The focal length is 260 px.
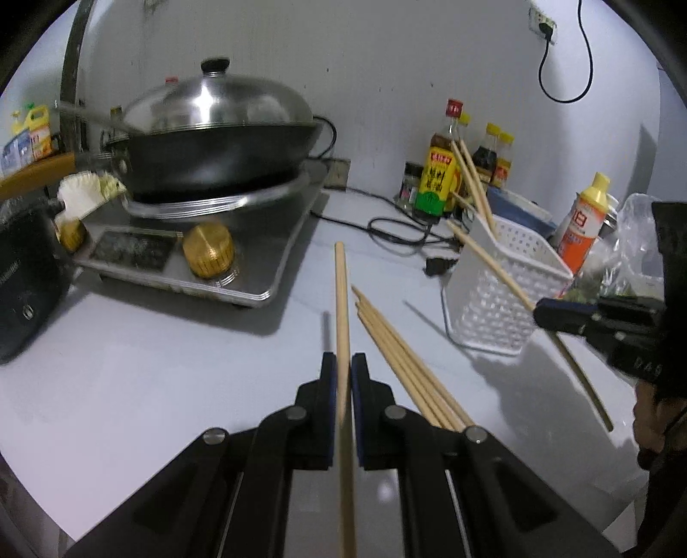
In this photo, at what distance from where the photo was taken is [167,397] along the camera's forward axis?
168 mm

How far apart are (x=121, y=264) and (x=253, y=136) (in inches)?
6.96

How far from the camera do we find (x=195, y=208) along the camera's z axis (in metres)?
0.235

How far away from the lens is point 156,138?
0.526ft

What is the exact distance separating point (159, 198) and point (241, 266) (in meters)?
0.152

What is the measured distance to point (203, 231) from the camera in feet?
0.586

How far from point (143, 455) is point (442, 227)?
0.587 meters

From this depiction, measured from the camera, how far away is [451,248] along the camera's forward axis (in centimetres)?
43.1

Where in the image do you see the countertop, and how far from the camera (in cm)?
(150, 378), 17.7 cm

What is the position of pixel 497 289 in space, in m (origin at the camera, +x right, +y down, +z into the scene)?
(0.140, -0.003, 0.205)

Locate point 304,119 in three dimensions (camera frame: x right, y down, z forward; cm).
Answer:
(-4.6, -22.7, 29.0)

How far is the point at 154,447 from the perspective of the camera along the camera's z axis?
5.27 inches

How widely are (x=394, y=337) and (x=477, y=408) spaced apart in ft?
0.355

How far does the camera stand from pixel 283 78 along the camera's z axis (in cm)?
43.0

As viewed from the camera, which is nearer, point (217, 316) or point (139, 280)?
point (139, 280)

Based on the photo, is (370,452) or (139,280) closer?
(370,452)

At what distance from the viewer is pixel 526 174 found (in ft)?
1.683

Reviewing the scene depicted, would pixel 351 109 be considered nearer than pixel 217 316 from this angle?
No
